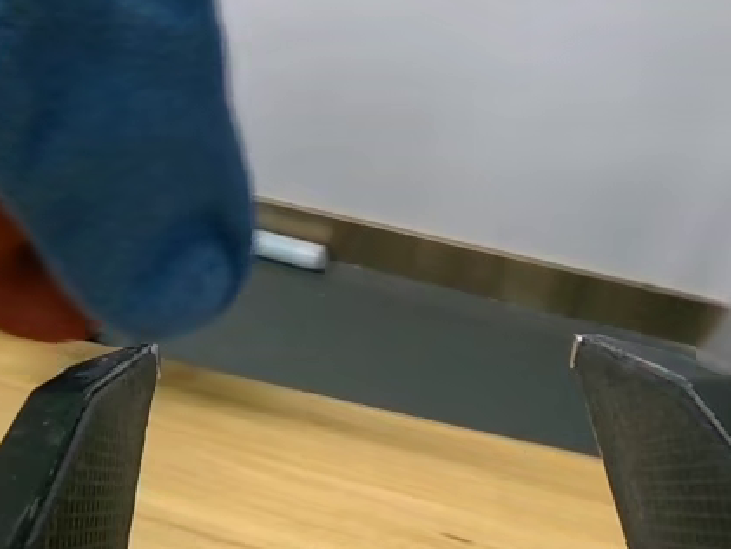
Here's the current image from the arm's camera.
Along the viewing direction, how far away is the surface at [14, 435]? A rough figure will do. Roughly 0.07 m
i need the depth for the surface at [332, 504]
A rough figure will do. Roughly 0.29 m
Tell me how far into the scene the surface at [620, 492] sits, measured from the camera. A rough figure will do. Roughly 0.09 m
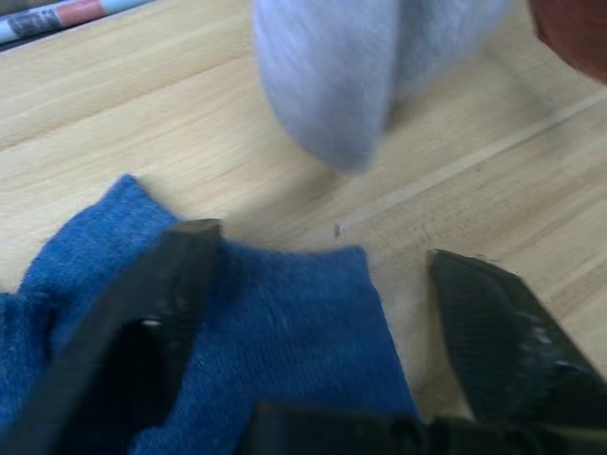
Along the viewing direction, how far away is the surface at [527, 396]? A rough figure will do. Roughly 0.07 m
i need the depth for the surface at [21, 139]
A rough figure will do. Roughly 0.12 m
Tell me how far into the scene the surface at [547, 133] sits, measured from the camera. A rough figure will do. Roughly 0.13 m
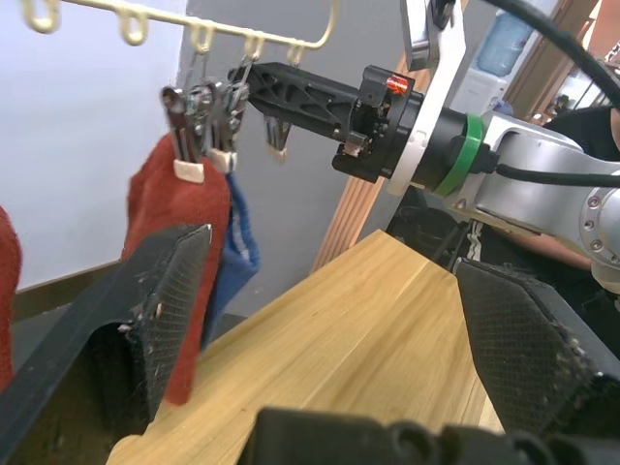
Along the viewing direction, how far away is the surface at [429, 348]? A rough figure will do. Roughly 0.45 m
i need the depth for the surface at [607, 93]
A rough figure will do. Roughly 0.14 m
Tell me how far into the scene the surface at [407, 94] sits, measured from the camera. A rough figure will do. Roughly 0.19 m
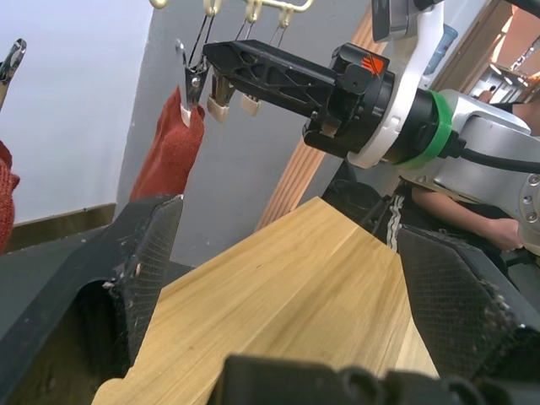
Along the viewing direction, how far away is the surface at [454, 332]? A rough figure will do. Roughly 0.07 m
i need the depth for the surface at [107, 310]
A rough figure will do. Roughly 0.06 m
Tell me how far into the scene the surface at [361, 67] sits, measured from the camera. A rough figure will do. Roughly 0.17 m
